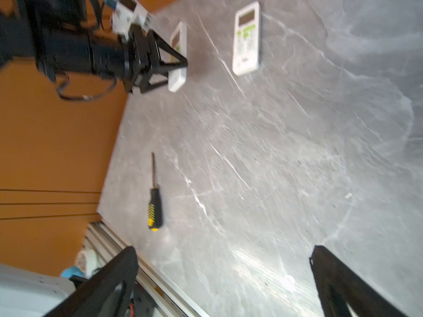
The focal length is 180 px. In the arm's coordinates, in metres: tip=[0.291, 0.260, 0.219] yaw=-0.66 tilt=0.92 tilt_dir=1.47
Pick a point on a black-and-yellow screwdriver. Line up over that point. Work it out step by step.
Black-and-yellow screwdriver: pixel (153, 205)
Spot straight below the gripper: (303, 224)
Offset right in the picture ~ -0.319 m
Offset up in the picture ~ 0.028 m
Picture right, in the arm's axes = (cos(yaw), sin(yaw)) = (cos(-0.66), sin(-0.66)) = (0.790, -0.613)
Picture up, in the arm's axes = (-sin(yaw), cos(yaw)) = (0.613, 0.790)
Move = offset right * picture right + offset up * picture up = -0.319 * (0.790, -0.613) + 0.028 * (0.613, 0.790) = (-0.235, 0.218) m
Goal = tip + move = (0.291, 0.260) + (-0.235, 0.218) = (0.056, 0.478) m
Length of the move = sqrt((-0.235)**2 + 0.218**2) = 0.321 m
Lined up before moving (within 0.02 m)? 0.321 >= 0.02, so no
